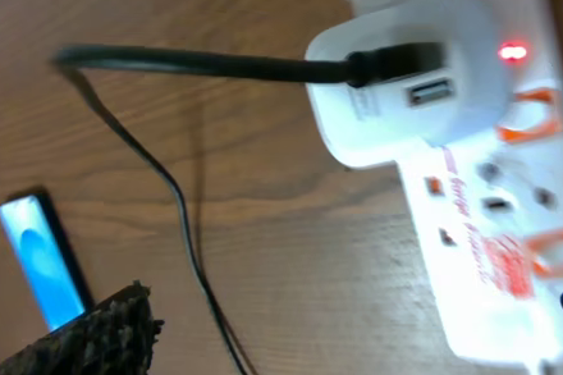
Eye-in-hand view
- Q: lateral offset of the white adapter at (413, 94) from the end effector's fingertips. (in millimeters) Reply in plain English.
- Roughly 21 millimeters right.
- How far does the hand have to reach forward to get level with the white adapter at (413, 94)? (in millimeters) Reply in plain English.
- It's 53 millimeters.
